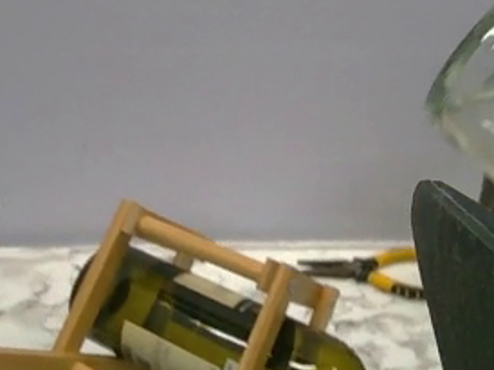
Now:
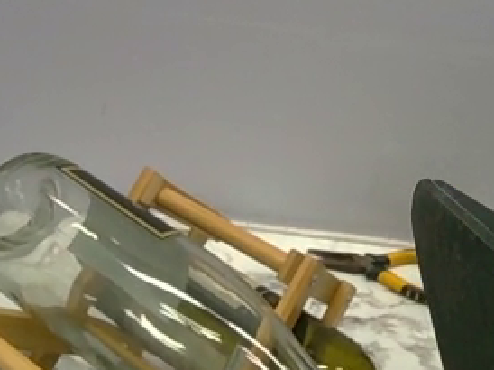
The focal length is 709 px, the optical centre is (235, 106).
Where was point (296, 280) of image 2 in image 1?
[274, 288]
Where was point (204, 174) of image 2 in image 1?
[189, 200]
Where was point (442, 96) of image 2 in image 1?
[407, 97]
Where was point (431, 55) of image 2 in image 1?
[391, 59]
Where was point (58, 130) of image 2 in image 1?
[42, 175]
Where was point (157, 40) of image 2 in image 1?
[127, 77]
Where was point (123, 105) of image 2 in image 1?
[102, 143]
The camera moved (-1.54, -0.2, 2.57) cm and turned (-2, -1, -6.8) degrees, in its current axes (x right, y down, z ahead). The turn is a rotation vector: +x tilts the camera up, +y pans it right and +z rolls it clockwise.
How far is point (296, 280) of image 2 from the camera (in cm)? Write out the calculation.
Same point in image 1: (274, 288)
Lens distortion: small
Corrected for the turn = (274, 288) rotated by (2, 1, 6.8) degrees = (266, 266)
Parallax in x = 266 − 296 = -30 px
Pixels from centre = 266 − 235 = 31 px
Depth = (focal length × move right − pixels from centre × move ahead) / parallax = (709 × (-1.54) − 31 × 2.57) / (-30) = (-1091.86 − 79.67) / (-30) = -1171.53 / (-30) = 39.1 cm
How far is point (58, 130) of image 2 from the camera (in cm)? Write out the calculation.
Same point in image 1: (42, 175)
Lens distortion: small
Corrected for the turn = (42, 175) rotated by (2, 1, 6.8) degrees = (50, 127)
Parallax in x = 50 − 58 = -8 px, too small to triangulate
Depth by eye ≈ 77.2 cm
